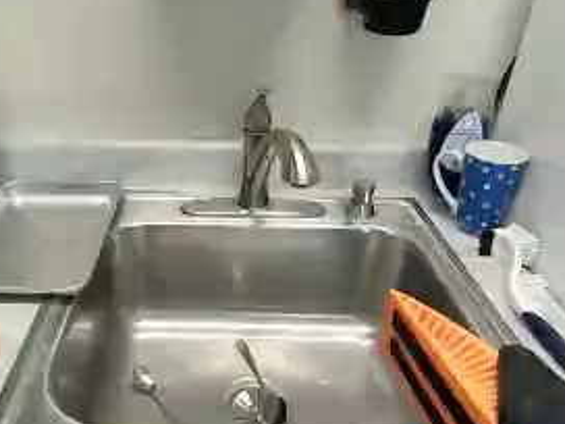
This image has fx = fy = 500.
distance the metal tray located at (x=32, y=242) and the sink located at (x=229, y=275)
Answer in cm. 34.9 centimetres or so.
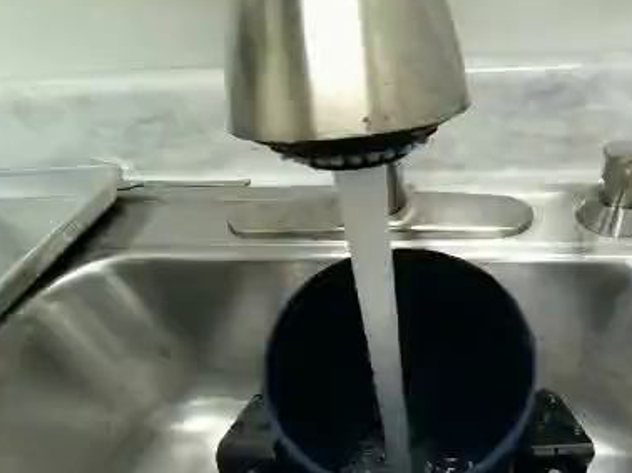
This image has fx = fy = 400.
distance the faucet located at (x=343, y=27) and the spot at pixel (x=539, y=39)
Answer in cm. 33.6 centimetres or so.
